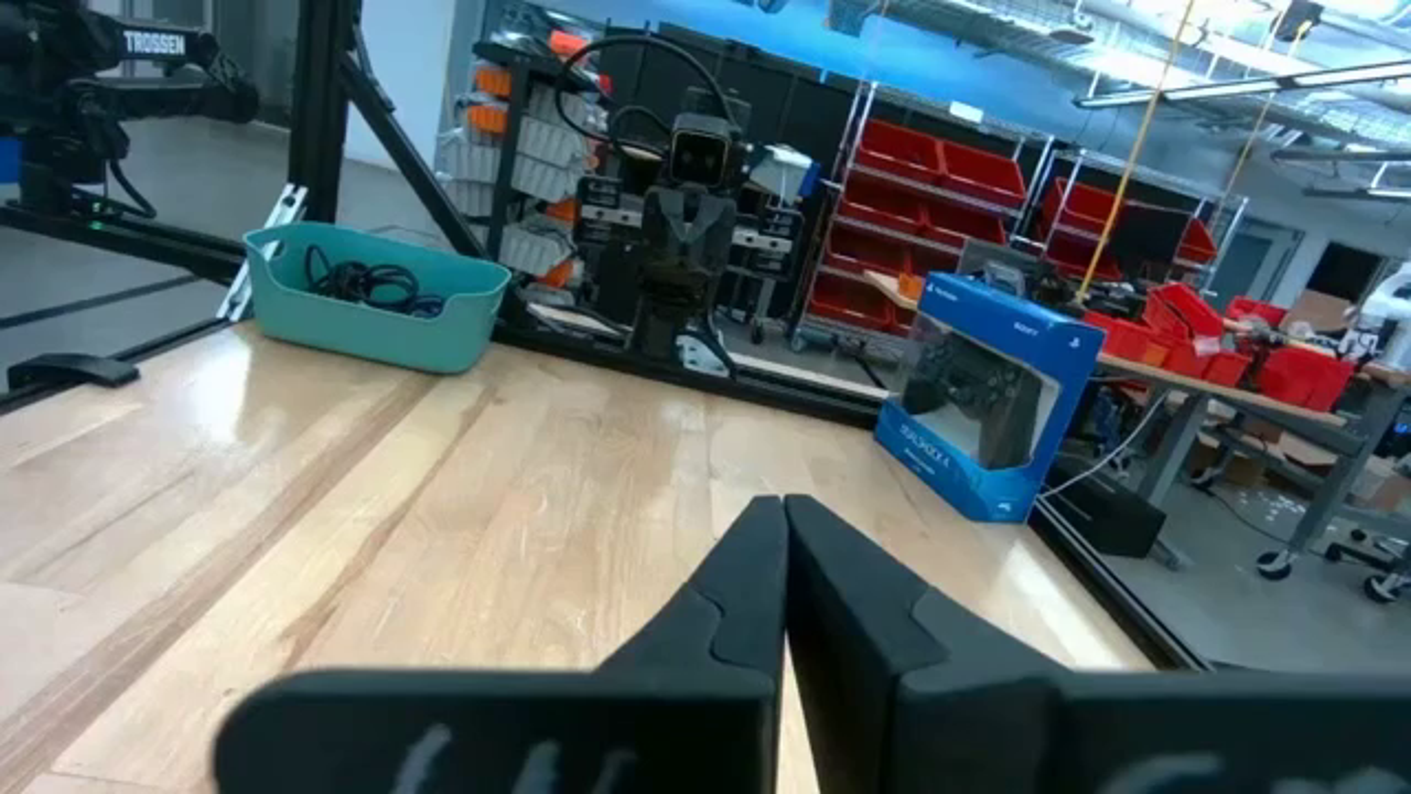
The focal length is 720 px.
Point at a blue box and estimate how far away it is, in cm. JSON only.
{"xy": [1002, 360], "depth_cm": 59.1}
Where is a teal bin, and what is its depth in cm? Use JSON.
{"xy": [437, 345], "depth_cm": 58.0}
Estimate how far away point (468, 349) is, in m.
0.599
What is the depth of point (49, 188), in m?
0.654
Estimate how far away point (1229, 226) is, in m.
4.504
